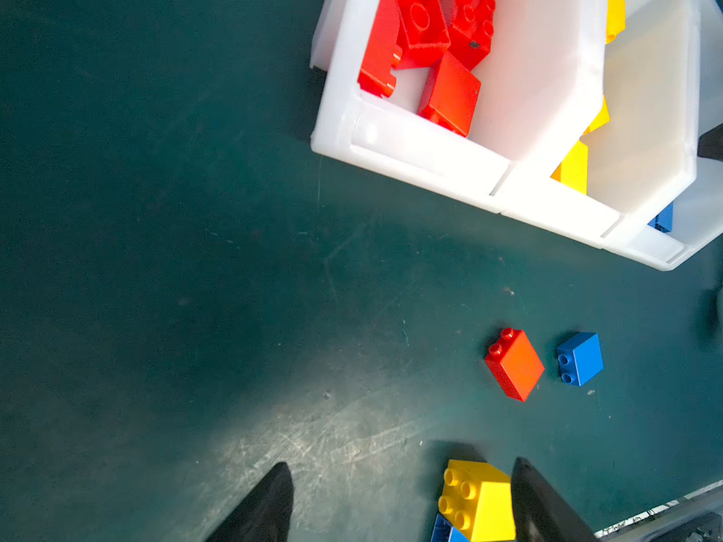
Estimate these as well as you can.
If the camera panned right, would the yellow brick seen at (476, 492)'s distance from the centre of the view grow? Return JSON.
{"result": "no"}
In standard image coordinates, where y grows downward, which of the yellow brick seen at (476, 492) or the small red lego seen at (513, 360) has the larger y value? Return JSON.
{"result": "the yellow brick"}
